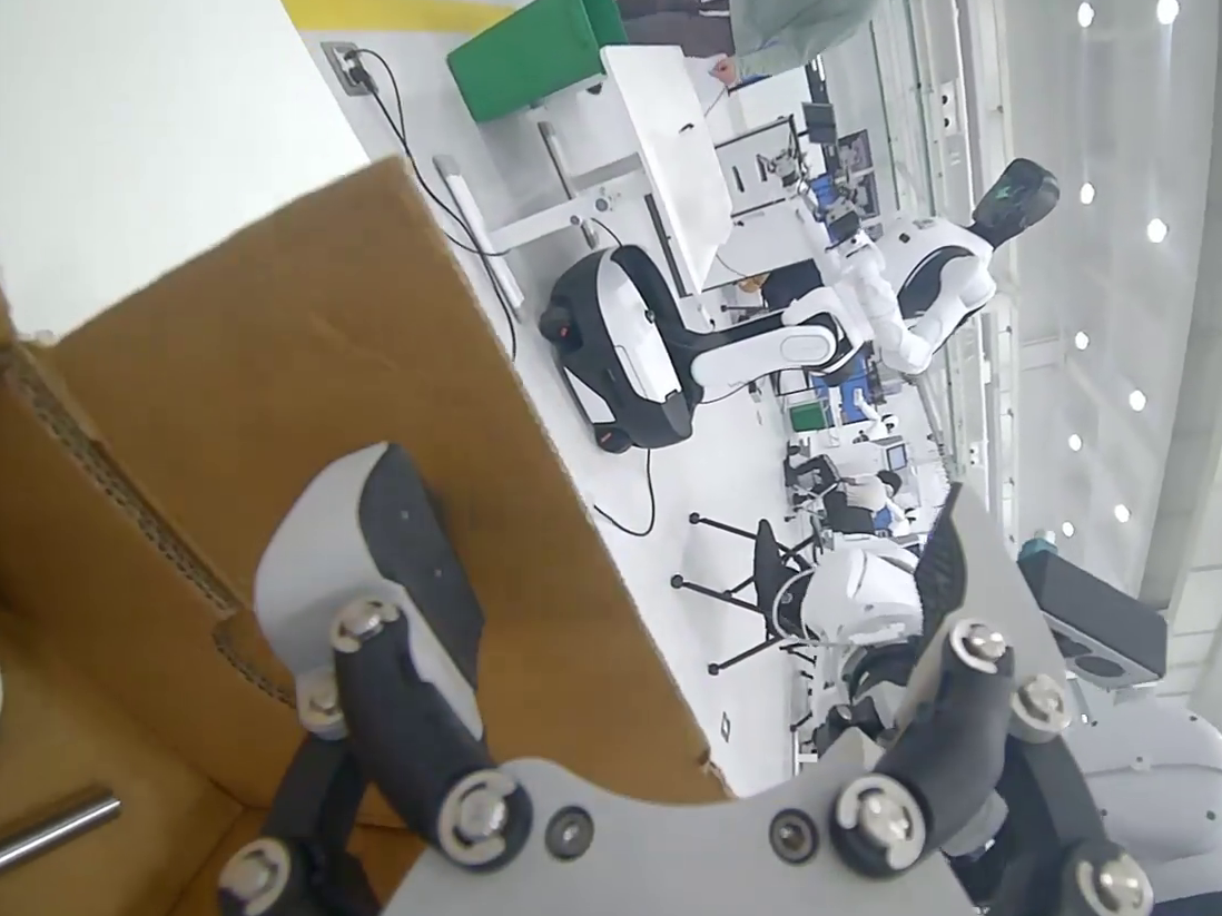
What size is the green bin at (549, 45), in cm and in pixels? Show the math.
Physical span ≈ 55.0 cm
Edge pixels: (465, 102), (614, 2)
Apparent span = sqrt((614 - 465)^2 + (102 - 2)^2) = 179 px
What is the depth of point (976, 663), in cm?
7.7
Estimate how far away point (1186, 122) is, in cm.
394.1
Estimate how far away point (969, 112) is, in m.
5.000
